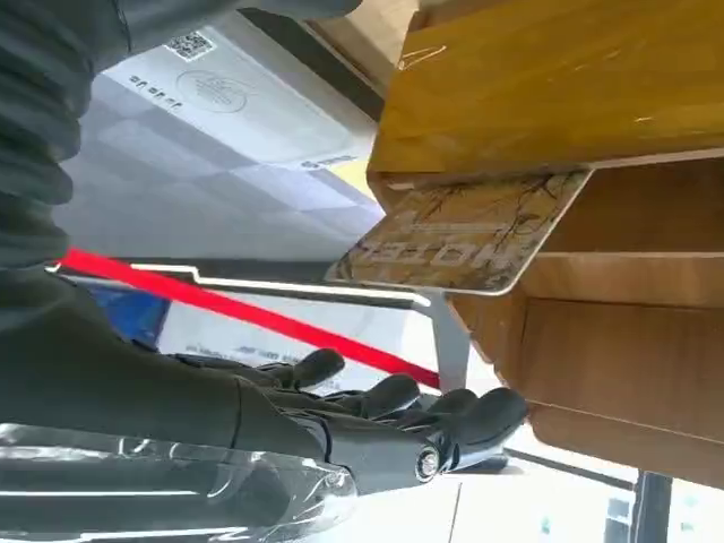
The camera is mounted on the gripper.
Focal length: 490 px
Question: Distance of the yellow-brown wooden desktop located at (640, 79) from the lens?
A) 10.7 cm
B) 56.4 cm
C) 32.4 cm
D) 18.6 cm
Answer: A) 10.7 cm

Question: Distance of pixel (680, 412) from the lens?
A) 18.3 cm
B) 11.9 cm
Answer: A) 18.3 cm

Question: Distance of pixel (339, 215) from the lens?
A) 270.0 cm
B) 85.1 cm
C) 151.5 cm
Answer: A) 270.0 cm

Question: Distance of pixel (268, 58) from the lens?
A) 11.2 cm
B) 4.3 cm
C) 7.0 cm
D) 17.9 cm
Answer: D) 17.9 cm

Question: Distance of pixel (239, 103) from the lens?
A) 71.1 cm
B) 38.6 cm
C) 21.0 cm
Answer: C) 21.0 cm

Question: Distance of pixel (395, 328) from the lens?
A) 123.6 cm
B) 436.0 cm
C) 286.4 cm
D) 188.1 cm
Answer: C) 286.4 cm

